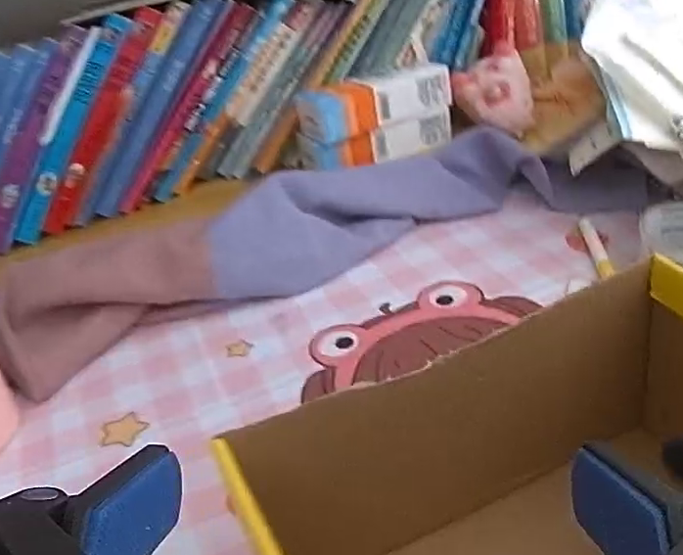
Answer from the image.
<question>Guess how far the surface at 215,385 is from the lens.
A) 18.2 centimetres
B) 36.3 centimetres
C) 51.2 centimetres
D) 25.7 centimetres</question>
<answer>C</answer>
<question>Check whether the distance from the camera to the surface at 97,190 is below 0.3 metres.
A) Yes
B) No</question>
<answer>B</answer>
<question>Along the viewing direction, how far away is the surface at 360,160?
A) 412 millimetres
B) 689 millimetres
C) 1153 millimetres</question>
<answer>B</answer>
